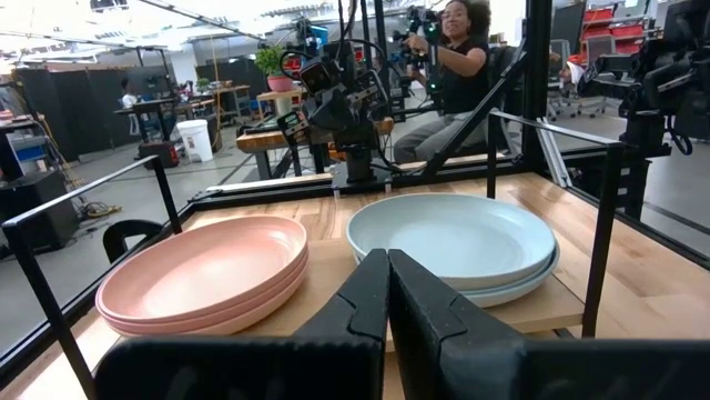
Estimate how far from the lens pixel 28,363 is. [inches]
14.7 inches.

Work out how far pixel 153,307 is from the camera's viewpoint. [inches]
12.9 inches.

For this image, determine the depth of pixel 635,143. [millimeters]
769 millimeters.

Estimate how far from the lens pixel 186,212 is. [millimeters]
756 millimeters.

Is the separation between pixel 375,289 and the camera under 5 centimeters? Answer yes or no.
No.

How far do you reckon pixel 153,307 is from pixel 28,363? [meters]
0.180 meters.

